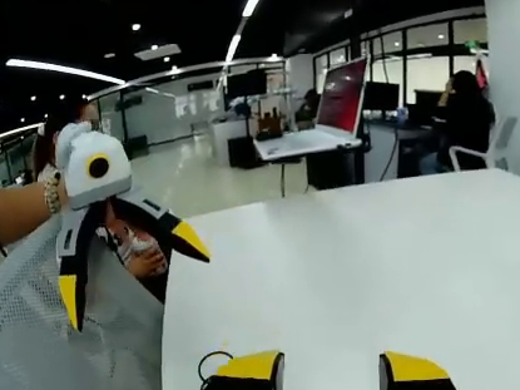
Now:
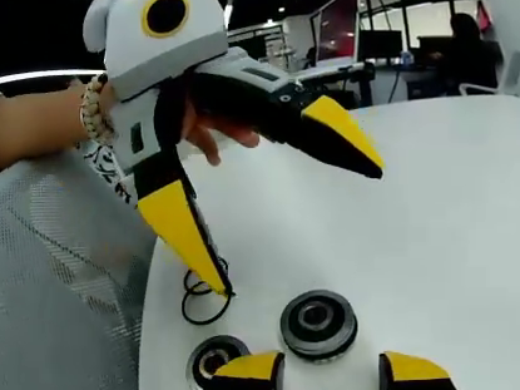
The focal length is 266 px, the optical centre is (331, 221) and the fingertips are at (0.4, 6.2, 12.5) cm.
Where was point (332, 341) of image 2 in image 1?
out of view
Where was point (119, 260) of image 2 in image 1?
[132, 325]
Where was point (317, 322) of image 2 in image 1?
out of view
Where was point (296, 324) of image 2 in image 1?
out of view
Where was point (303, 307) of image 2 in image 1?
out of view
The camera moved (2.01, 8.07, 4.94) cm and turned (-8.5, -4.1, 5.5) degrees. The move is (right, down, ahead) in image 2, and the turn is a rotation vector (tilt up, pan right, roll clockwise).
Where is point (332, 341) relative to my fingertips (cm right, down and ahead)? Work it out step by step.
In image 1: out of view, so can't triangulate
Estimated depth ≈ 12.5 cm
Right of the camera ≈ 0.0 cm
Down from the camera ≈ 6.1 cm
From the fingertips = (right, down, depth) - fingertips = (0.0, 6.1, 12.5) - (0.4, 6.2, 12.5) = (-0.4, -0.1, 0.0) cm
Between the fingers? yes
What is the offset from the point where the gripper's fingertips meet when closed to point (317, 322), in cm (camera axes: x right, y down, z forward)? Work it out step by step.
In image 1: out of view, so can't triangulate
Estimated depth ≈ 13.4 cm
Right of the camera ≈ -0.8 cm
Down from the camera ≈ 5.4 cm
From the fingertips = (right, down, depth) - fingertips = (-0.8, 5.4, 13.4) - (0.4, 6.2, 12.5) = (-1.2, -0.8, 0.9) cm
Between the fingers? maybe
